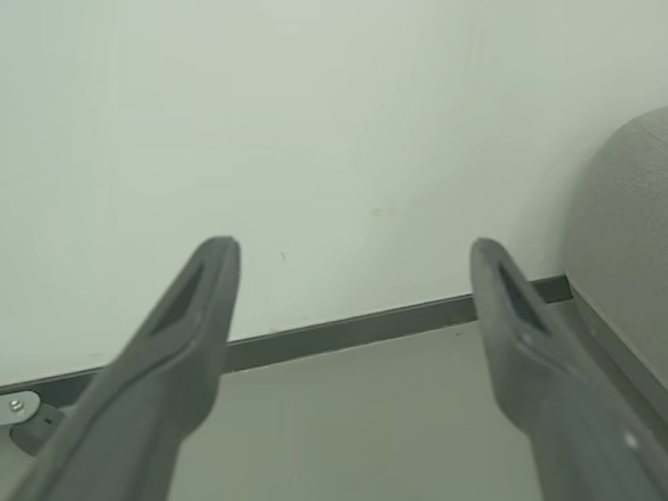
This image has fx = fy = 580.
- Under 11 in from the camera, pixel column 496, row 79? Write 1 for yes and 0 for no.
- 0
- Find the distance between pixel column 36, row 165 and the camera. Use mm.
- Looks like 598 mm.
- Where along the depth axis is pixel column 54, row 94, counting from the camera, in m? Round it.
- Depth: 0.56 m.
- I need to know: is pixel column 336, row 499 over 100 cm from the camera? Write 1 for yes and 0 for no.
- 0
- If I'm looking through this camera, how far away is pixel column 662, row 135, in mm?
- Close to 608 mm.
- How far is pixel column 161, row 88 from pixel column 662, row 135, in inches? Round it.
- The distance is about 21 in.
